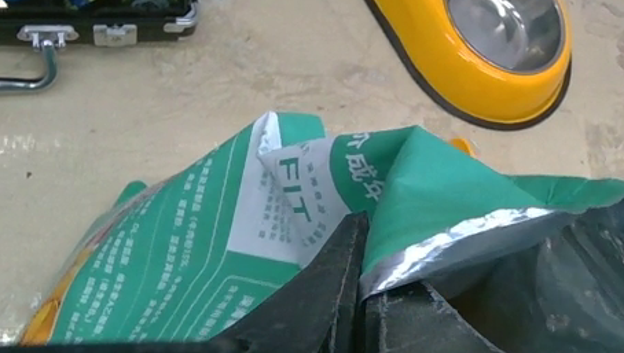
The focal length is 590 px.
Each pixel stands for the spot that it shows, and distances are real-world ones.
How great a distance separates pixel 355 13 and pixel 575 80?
0.832 ft

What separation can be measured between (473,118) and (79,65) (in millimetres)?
334

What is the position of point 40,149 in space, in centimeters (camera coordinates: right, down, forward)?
(-18.3, -2.0, 43.5)

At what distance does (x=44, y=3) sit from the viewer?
0.445 metres

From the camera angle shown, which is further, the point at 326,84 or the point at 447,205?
the point at 326,84

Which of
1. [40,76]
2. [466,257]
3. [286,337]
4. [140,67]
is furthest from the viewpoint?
[140,67]

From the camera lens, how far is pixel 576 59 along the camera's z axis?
0.607 m

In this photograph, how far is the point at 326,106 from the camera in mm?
505

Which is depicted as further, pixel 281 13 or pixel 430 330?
pixel 281 13

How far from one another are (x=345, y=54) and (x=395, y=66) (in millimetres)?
48

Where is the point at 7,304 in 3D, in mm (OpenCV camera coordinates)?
(-186, 78, 403)

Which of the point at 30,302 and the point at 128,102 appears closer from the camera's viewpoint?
the point at 30,302

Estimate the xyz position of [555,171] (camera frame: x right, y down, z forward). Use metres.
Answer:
(0.240, -0.005, 0.553)

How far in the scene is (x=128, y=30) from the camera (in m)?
0.440

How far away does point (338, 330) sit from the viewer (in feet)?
0.275

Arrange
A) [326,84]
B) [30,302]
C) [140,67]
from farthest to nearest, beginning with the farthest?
1. [326,84]
2. [140,67]
3. [30,302]

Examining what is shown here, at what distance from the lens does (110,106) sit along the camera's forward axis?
0.456 m

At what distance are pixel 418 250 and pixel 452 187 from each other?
0.031 m

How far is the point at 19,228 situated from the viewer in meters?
0.418

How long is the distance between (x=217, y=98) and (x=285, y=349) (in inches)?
16.52

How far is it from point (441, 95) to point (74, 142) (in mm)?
303

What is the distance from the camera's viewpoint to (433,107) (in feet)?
1.753

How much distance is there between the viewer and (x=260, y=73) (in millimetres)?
497
